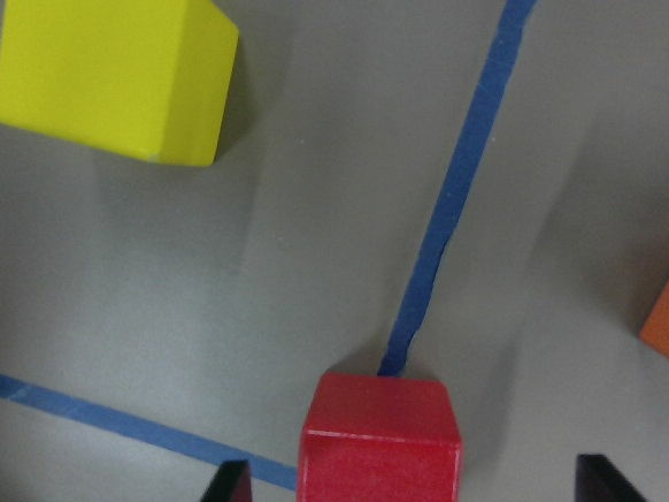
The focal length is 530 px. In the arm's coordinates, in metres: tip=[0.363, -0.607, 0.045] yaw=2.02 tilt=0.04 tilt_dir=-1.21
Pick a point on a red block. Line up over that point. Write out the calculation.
Red block: at (379, 477)
Going straight down, the gripper lands at: (409, 463)
Error right in the picture ≈ -0.009 m
Error up in the picture ≈ -0.005 m
Picture right, in the arm's axes = (cos(yaw), sin(yaw)) = (cos(2.02), sin(2.02)) = (-0.434, 0.901)
Picture up, in the arm's axes = (-sin(yaw), cos(yaw)) = (-0.901, -0.434)
Move = error right * picture right + error up * picture up = -0.009 * (-0.434, 0.901) + (-0.005) * (-0.901, -0.434) = (0.008, -0.006) m
New position = tip + move = (0.363, -0.607) + (0.008, -0.006) = (0.371, -0.613) m
Distance to move = sqrt(0.008^2 + (-0.006)^2) = 0.010 m
Already lined up (within 0.02 m)? 0.010 < 0.02, so yes
